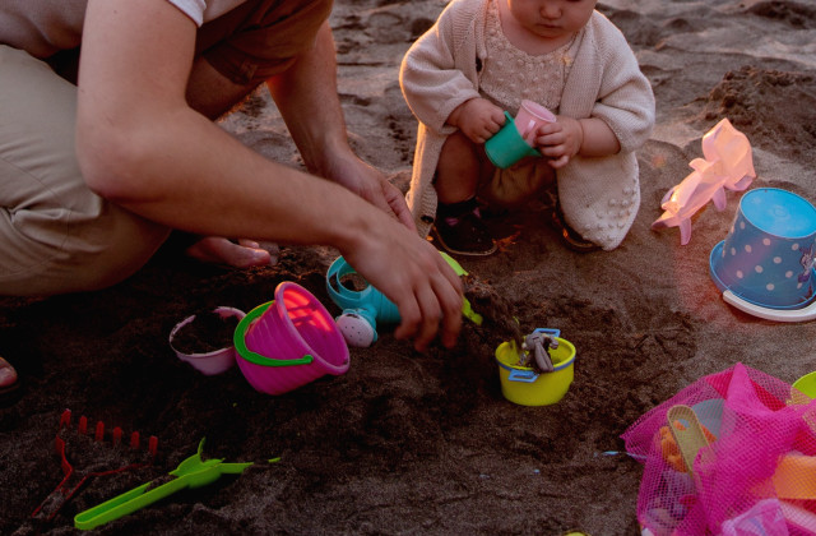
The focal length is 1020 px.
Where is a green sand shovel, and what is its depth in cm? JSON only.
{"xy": [151, 495], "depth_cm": 94.7}
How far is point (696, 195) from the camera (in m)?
1.373
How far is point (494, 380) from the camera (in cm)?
112.5
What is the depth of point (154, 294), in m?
1.235
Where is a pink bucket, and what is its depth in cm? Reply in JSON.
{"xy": [290, 342], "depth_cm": 103.0}
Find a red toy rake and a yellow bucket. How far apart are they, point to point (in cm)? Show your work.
Red toy rake: at (89, 458), depth ≈ 100.3 cm
Yellow bucket: at (532, 380), depth ≈ 104.9 cm
Difference across the image ≈ 44.4 cm
Depth difference = 104.9 - 100.3 = 4.6 cm
Distance = √(difference across the image² + depth difference²) = √(44.4² + 4.6²) = 44.6 cm
